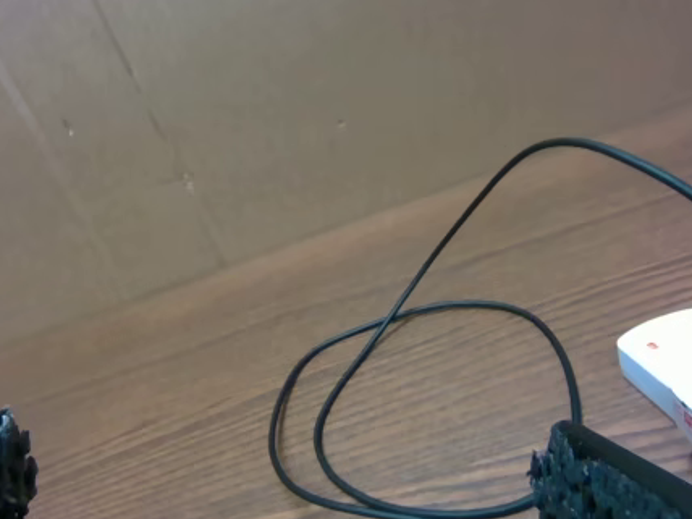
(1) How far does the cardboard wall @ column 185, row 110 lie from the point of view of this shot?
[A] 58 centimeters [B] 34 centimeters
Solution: [A] 58 centimeters
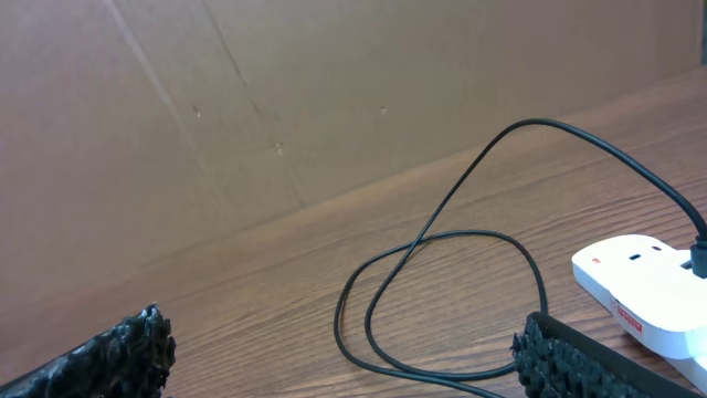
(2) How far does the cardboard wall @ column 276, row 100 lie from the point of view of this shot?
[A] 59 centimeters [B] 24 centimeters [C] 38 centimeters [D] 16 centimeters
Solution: [A] 59 centimeters
